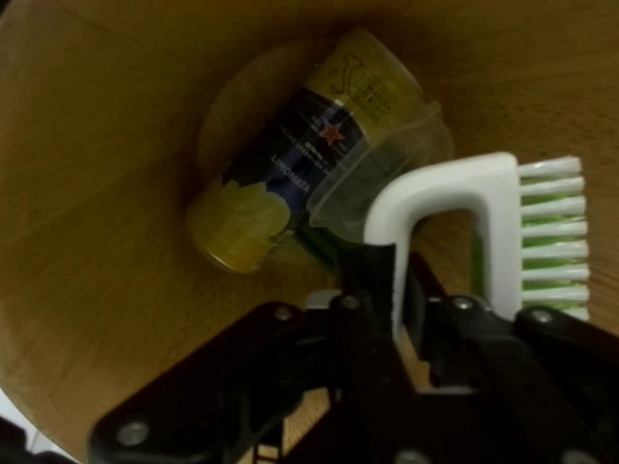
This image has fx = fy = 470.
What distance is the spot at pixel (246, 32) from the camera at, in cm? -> 23.3cm
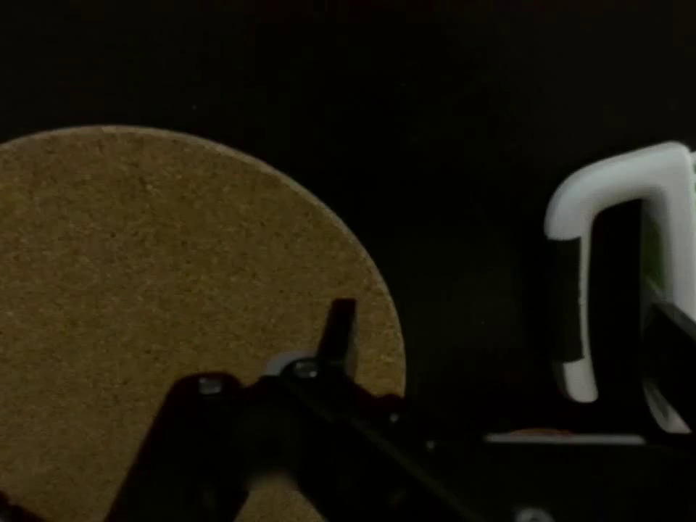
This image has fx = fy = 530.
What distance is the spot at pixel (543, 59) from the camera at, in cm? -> 17.3cm
